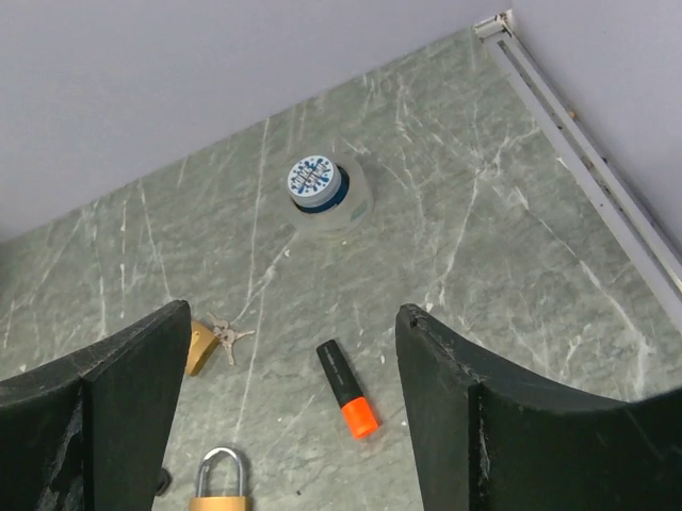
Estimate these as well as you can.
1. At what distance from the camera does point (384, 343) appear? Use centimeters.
50.0 cm
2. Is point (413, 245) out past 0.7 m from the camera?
Nope
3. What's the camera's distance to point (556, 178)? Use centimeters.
52.4 cm
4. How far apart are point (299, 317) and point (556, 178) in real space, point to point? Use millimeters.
328 mm
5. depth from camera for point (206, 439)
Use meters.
0.513 m
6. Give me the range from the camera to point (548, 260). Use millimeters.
487 mm
